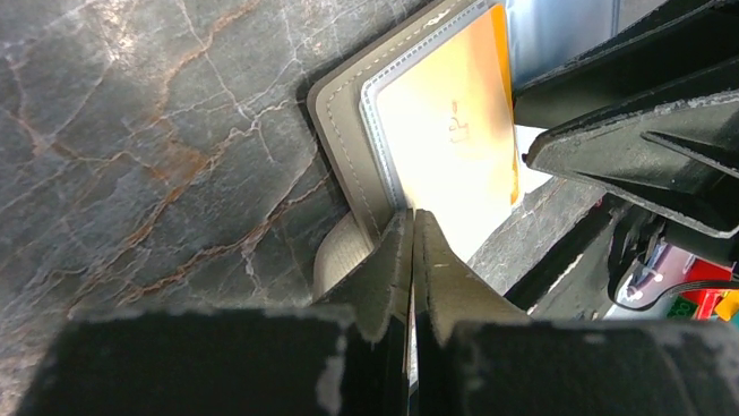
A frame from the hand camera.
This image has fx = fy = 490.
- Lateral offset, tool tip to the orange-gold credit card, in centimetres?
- Right: 0.8cm.
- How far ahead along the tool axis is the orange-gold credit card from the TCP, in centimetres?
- Around 2.3cm.
